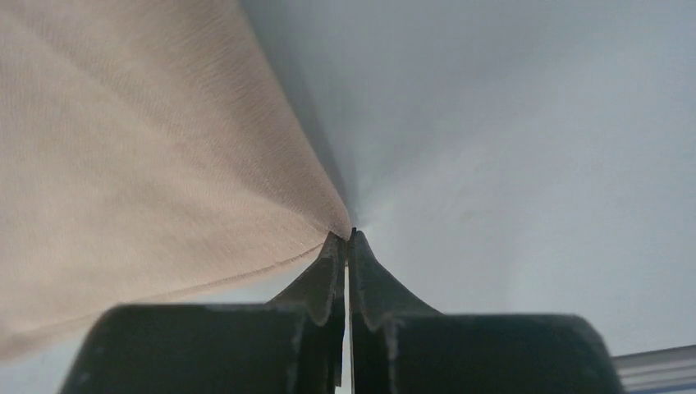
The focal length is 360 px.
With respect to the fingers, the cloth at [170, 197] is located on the left.
